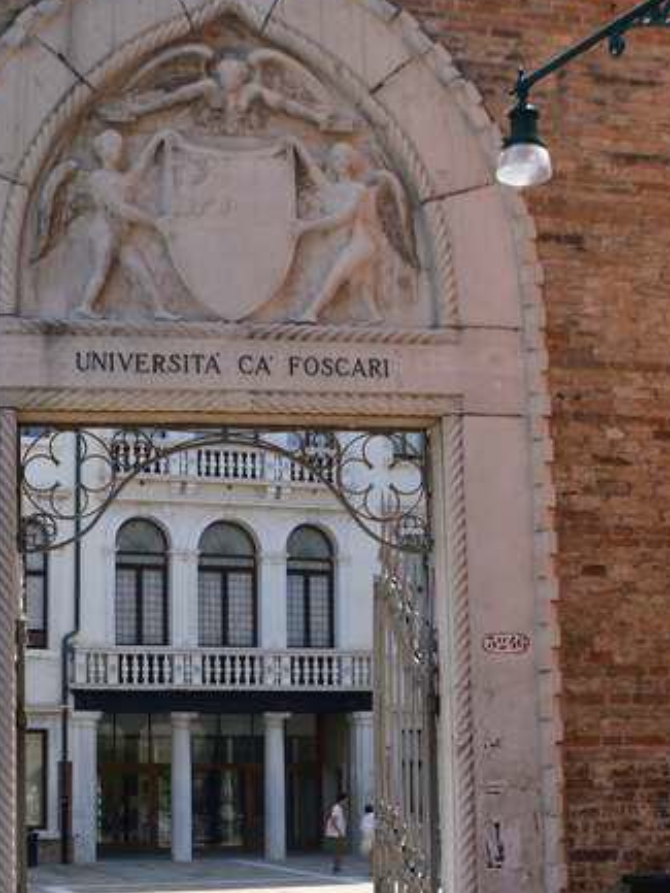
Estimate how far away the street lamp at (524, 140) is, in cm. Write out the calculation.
Edges: (534, 104), (516, 192)
Actual size ≈ 38.9 cm
Size in the image = sqrt((534 - 516)^2 + (192 - 104)^2) = 90 px
Focal length ≈ 1450 px
Depth = focal length * actual size / size in the image = 1450 * 38.9 / 90 = 626.7 cm
